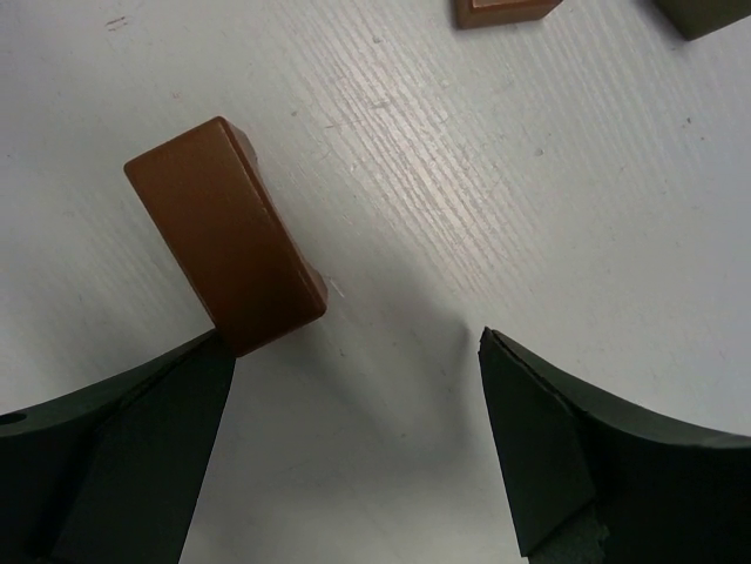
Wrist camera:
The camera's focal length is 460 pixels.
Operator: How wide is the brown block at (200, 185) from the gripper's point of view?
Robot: Close to 2.9 cm.
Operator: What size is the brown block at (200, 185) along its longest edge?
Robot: 5.8 cm.
